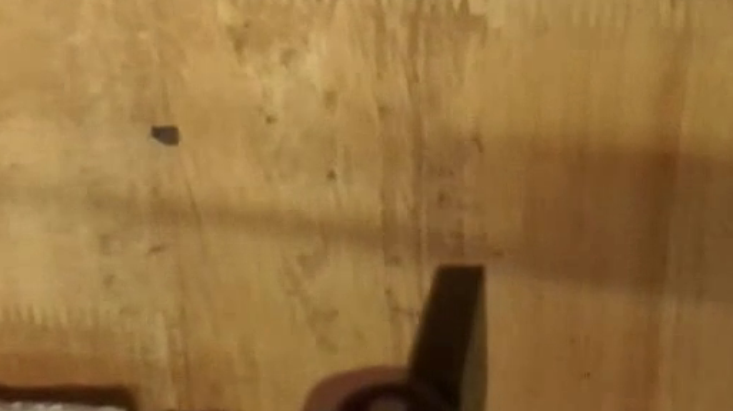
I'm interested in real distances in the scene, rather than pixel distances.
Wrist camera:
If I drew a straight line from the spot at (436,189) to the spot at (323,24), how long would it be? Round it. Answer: 2 inches
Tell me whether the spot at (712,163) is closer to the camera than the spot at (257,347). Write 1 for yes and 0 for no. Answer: 1
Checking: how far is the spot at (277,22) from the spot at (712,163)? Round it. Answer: 4 inches
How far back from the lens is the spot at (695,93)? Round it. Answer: 9 inches
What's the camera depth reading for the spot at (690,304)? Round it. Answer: 9 inches
